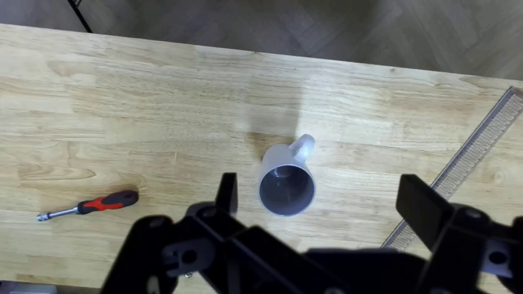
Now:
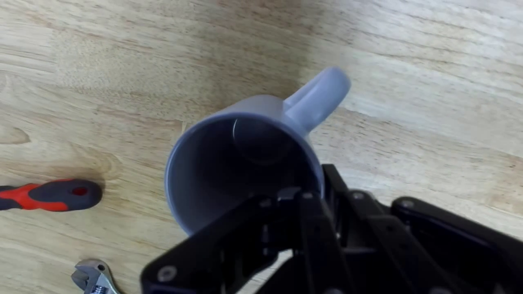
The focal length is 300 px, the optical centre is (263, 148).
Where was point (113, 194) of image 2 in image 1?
[144, 195]
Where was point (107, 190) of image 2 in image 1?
[140, 194]
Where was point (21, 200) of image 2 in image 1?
[97, 206]
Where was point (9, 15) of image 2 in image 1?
[79, 114]
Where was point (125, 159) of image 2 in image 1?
[148, 176]
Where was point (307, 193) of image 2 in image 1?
on the gripper
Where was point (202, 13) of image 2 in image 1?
[175, 99]
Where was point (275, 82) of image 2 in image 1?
[217, 125]
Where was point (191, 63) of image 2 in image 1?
[174, 123]
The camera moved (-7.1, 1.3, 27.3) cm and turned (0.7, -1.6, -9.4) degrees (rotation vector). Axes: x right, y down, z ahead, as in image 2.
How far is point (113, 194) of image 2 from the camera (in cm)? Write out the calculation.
In image 1: (144, 195)
Lens distortion: small
Corrected for the turn = (144, 195) rotated by (-0.7, 1.6, 9.4) degrees = (147, 179)
Parallax in x = 147 − 113 = 34 px
Pixels from centre = 147 − 263 = -116 px
Depth = (focal length × move right − pixels from centre × move ahead) ÷ parallax = (300 × (-7.1) − (-116) × 27.3) ÷ 34 = (-2130 − (-3166.8)) ÷ 34 = 1036.8 ÷ 34 = 30.5 cm
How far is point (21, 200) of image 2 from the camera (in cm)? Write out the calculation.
In image 1: (97, 206)
Lens distortion: small
Corrected for the turn = (97, 206) rotated by (-0.7, 1.6, 9.4) degrees = (100, 182)
Parallax in x = 100 − 21 = 79 px
Pixels from centre = 100 − 263 = -163 px
Depth = (focal length × move right − pixels from centre × move ahead) ÷ parallax = (300 × (-7.1) − (-163) × 27.3) ÷ 79 = (-2130 − (-4449.9)) ÷ 79 = 2319.9 ÷ 79 = 29.4 cm
